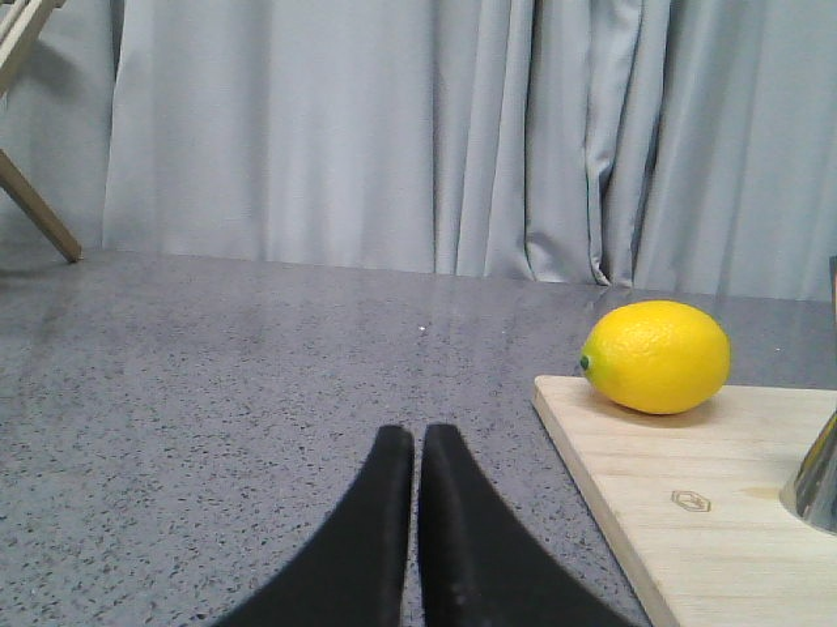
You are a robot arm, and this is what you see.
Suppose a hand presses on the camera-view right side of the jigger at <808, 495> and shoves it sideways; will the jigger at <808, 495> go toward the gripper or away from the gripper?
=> Toward the gripper
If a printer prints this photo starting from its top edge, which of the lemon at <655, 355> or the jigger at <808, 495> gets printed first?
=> The lemon
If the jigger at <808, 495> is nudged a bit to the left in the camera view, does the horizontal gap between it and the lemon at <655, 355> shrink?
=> Yes
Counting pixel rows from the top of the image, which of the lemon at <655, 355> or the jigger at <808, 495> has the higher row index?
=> The jigger
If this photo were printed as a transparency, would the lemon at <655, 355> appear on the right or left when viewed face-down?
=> Left
